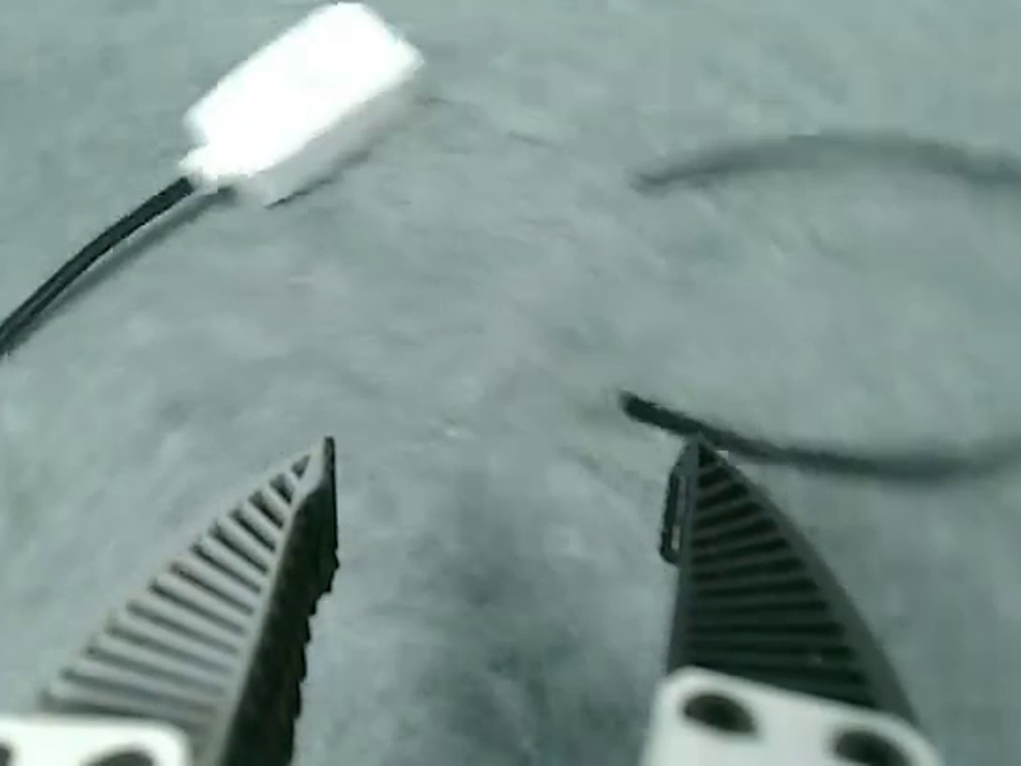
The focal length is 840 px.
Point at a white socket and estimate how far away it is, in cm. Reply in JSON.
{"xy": [308, 98], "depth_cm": 20.7}
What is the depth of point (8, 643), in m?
0.16
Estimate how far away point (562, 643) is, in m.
0.16
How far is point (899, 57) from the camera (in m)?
0.24
